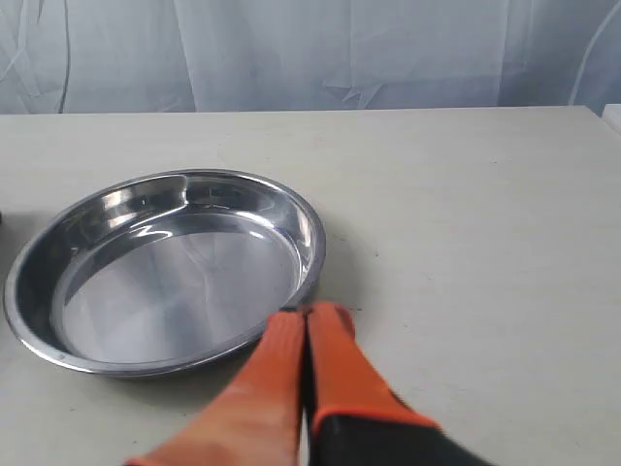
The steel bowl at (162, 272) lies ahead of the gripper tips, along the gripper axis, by 0.26 metres.
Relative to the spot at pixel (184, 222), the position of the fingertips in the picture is lower.
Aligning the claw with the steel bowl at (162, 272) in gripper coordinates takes 0.12 metres left and 0.12 metres down.
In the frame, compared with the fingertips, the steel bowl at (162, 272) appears higher.
